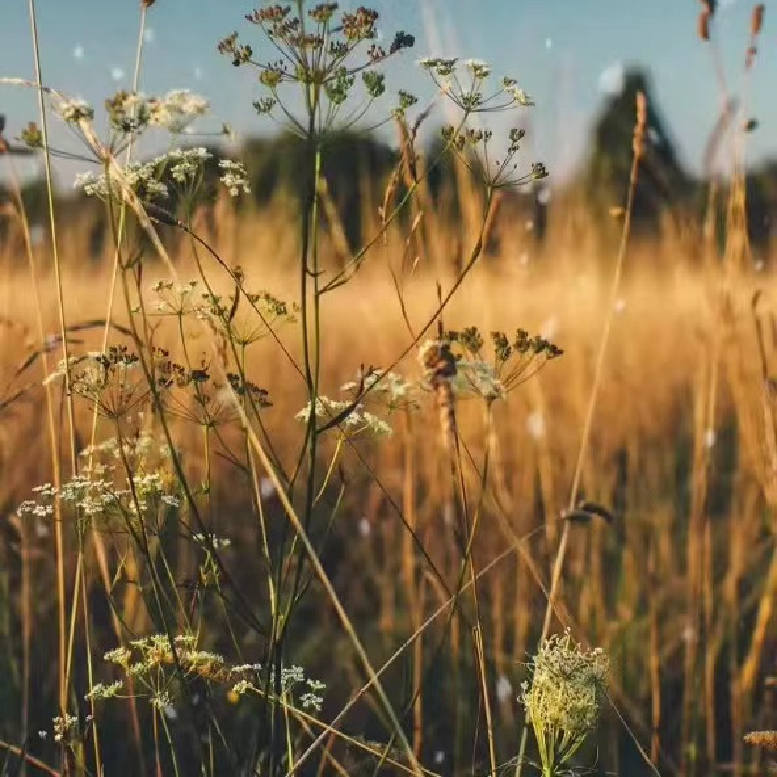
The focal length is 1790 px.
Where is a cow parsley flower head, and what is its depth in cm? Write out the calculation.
Location: (565, 697)
Edge pixels: (551, 773), (568, 631)
Apparent size = sqrt((568 - 551)**2 + (773 - 631)**2) = 143 px
Actual size ~ 5.7 cm
Depth = focal length * actual size / apparent size = 1790 * 5.7 / 143 = 71.3 cm
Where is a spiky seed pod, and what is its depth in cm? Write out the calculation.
Location: (441, 383)
Edge pixels: (433, 340), (452, 448)
Apparent size = sqrt((452 - 433)**2 + (448 - 340)**2) = 110 px
Actual size ~ 3.9 cm
Depth = focal length * actual size / apparent size = 1790 * 3.9 / 110 = 63.5 cm
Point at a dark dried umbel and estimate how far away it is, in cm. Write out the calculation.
Location: (500, 361)
Edge pixels: (457, 365), (562, 353)
Apparent size = sqrt((562 - 457)**2 + (365 - 353)**2) = 106 px
Actual size ~ 4.2 cm
Depth = focal length * actual size / apparent size = 1790 * 4.2 / 106 = 70.9 cm
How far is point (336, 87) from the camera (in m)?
0.668
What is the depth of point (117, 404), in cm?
72.4
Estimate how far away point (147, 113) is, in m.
0.690
